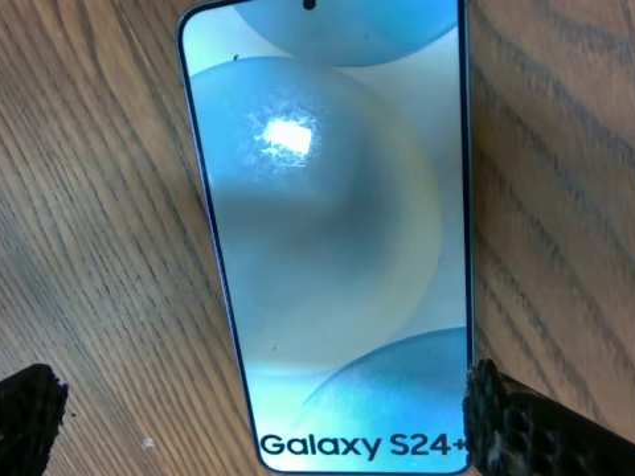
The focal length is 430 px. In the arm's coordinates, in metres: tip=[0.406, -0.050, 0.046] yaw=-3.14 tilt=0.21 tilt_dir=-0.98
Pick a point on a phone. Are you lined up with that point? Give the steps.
Phone: at (326, 79)
Going straight down, the gripper lands at: (282, 310)
Gap right in the image: about 0.010 m
Gap up in the image: about 0.067 m
Image right, in the arm's axes = (cos(yaw), sin(yaw)) = (cos(-3.14), sin(-3.14)) = (-1.000, -0.002)
Image up, in the arm's axes = (-sin(yaw), cos(yaw)) = (0.002, -1.000)
Move = gap right * image right + gap up * image up = 0.010 * (-1.000, -0.002) + 0.067 * (0.002, -1.000) = (-0.010, -0.067) m
Goal = tip + move = (0.406, -0.050) + (-0.010, -0.067) = (0.396, -0.117) m
Distance to move = sqrt((-0.010)^2 + (-0.067)^2) = 0.068 m
Lined up (within 0.02 m)? 0.068 >= 0.02, so no
